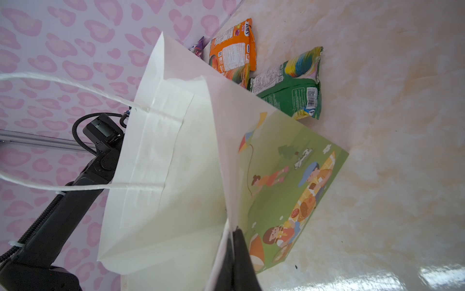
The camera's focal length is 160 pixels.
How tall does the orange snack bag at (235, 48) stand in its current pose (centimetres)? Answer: It stands 4.3 cm high.
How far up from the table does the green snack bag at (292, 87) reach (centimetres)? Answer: Its top is 4.3 cm up.
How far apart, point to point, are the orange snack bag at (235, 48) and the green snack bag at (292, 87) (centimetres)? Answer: ~19.7 cm
